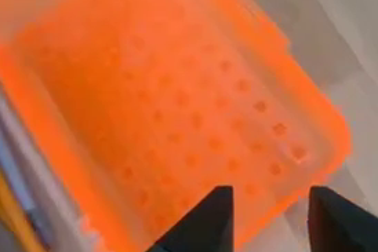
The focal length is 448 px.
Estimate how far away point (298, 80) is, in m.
0.29
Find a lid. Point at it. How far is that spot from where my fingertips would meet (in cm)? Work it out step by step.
Where the fingertips would meet: at (277, 212), depth ≈ 10.9 cm
Lid: at (166, 126), depth ≈ 27.6 cm
Ahead = object depth − fingertip depth = 27.6 − 10.9 = 16.7 cm
Right of the fingertips ≈ -5.2 cm
Down from the fingertips ≈ -2.5 cm
Distance = √(ahead² + right² + down²) = √(16.7² + (-5.2)² + (-2.5)²) = 17.7 cm
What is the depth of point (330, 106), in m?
0.28
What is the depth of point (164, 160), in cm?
26.8
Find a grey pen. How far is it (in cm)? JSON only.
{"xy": [0, 158], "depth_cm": 26.1}
